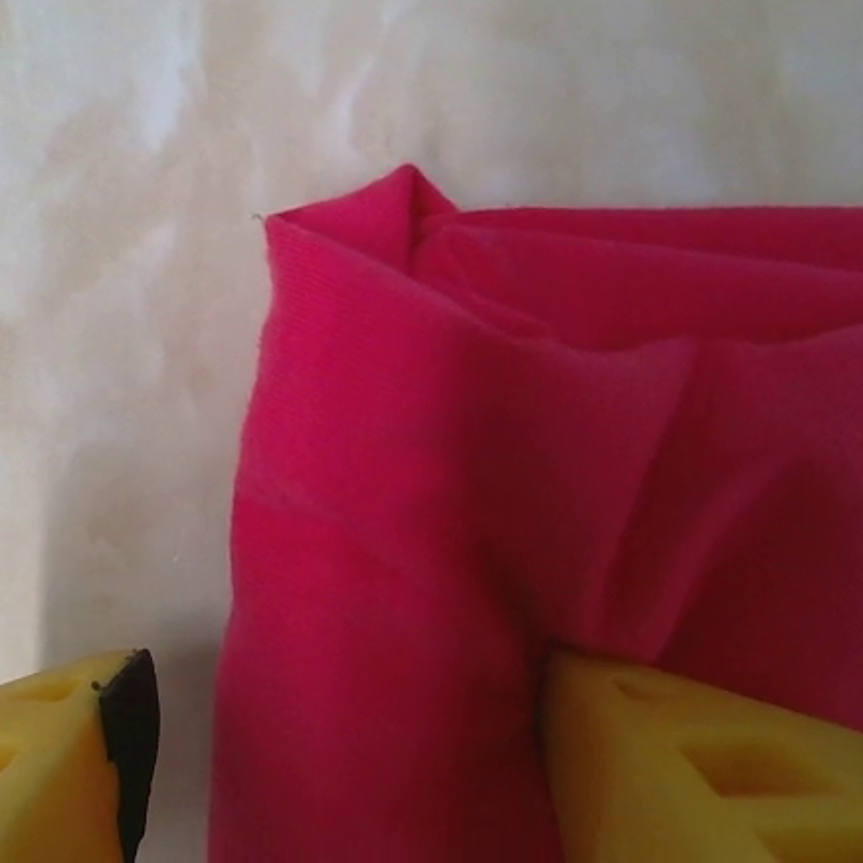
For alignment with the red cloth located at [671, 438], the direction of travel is right.
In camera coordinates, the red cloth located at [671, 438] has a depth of 9.8 cm.
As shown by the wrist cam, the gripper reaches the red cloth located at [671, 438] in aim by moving up.
